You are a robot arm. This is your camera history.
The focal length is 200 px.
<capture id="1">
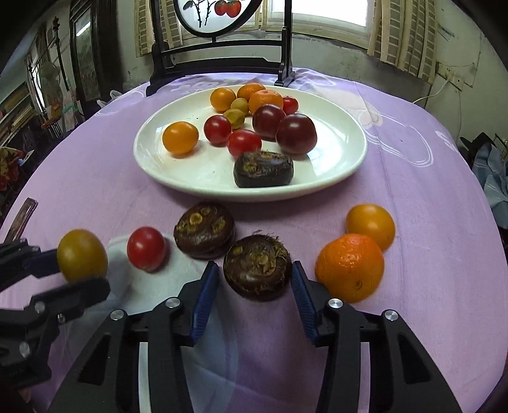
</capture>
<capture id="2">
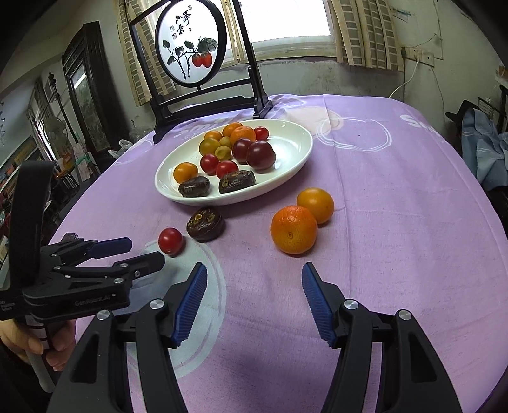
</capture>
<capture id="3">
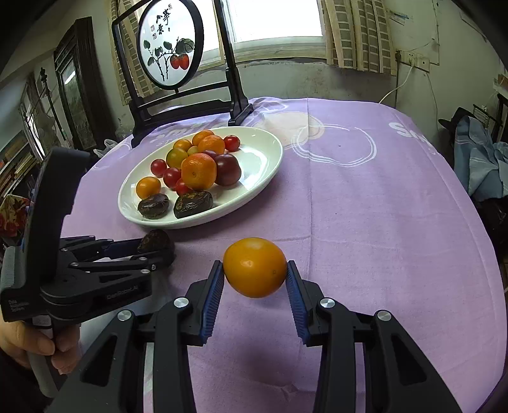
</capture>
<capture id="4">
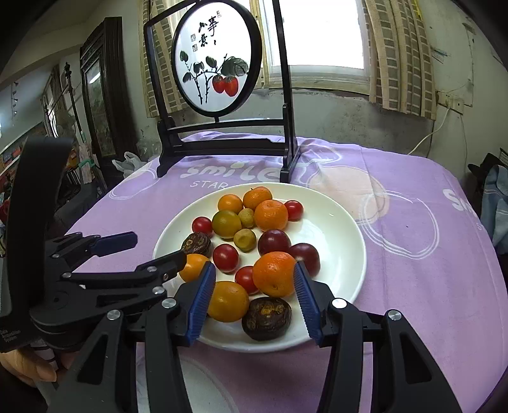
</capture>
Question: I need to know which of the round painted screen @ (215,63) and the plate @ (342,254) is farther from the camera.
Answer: The round painted screen.

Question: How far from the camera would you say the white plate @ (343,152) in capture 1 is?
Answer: Approx. 18.0 centimetres.

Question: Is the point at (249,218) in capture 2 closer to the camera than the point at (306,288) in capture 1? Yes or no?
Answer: No.

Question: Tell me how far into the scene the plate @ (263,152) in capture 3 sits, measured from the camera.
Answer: Approx. 28.9 centimetres.

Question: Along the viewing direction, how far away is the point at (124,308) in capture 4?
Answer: Approx. 7.5 centimetres.

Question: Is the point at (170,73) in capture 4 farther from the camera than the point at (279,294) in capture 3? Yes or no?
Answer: Yes.

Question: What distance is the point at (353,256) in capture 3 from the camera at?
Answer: Approx. 16.0 centimetres.

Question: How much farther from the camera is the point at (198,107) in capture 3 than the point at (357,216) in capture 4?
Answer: 18.7 centimetres.

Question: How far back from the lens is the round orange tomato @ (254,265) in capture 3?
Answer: Approx. 10.4 centimetres.

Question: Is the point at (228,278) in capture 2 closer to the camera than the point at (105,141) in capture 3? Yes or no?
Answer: Yes.

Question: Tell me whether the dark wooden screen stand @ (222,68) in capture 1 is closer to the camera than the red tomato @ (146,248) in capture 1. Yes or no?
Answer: No.

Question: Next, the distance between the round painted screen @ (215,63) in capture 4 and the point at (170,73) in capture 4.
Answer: Approx. 85.3 centimetres.

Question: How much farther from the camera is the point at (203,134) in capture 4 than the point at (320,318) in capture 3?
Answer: 55.9 centimetres.

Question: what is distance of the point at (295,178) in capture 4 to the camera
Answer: Approx. 37.8 centimetres.

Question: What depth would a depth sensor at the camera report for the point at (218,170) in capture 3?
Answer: Approx. 23.0 centimetres.

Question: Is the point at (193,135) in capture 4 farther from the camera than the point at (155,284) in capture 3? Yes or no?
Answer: Yes.

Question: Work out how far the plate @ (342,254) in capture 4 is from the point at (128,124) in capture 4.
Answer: Approx. 169.3 centimetres.

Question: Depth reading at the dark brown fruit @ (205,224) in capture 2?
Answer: Approx. 20.4 centimetres.

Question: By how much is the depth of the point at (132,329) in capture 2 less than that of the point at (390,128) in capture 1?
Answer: 17.9 centimetres.

